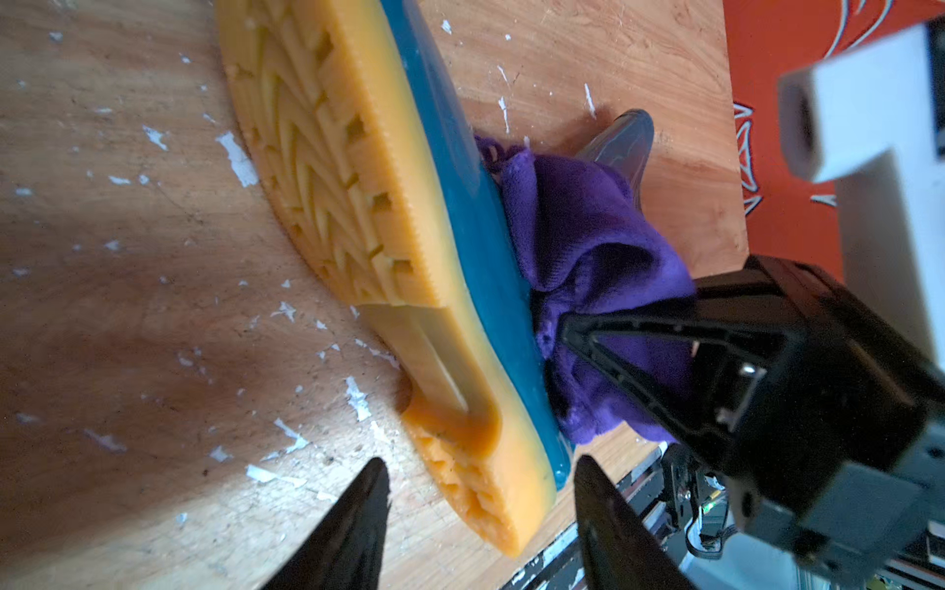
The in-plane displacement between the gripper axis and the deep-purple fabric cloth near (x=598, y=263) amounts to 5.1 cm to the right and 3.3 cm up.
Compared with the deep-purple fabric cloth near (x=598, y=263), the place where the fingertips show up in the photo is lower.
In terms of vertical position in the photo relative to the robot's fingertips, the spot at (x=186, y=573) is further down.
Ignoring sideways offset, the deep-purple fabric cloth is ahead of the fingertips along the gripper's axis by 6.6 cm.
